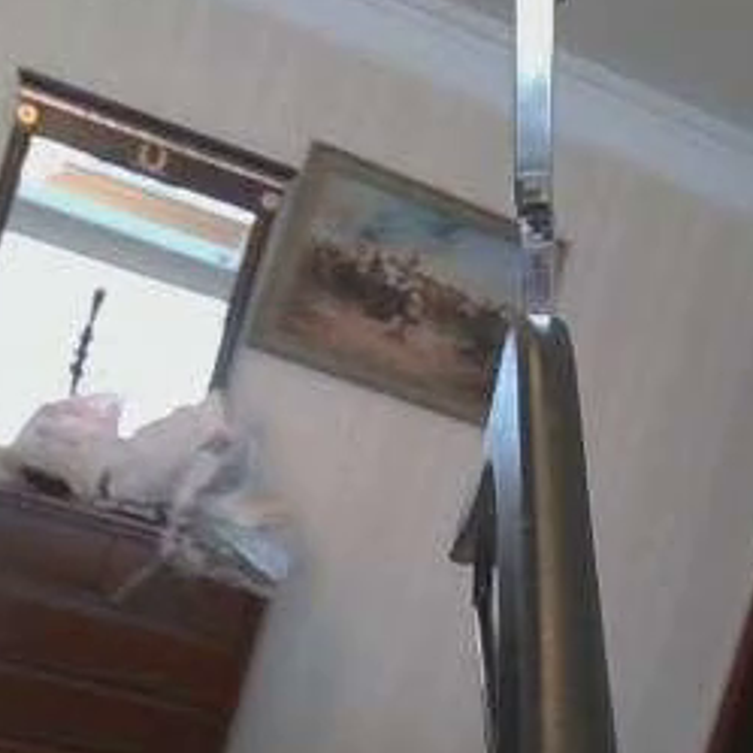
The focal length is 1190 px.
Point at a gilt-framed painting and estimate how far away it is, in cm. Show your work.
Position in the image: (391, 288)
Endpoints: (360, 383), (429, 186)
Apparent size = √((429 - 360)² + (383 - 186)²) = 209 px
Real size ≈ 60.7 cm
Depth = focal length · real size / apparent size = 1190 · 60.7 / 209 = 345.6 cm
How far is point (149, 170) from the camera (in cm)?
319.6
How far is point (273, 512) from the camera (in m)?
3.064
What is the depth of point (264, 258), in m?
3.329
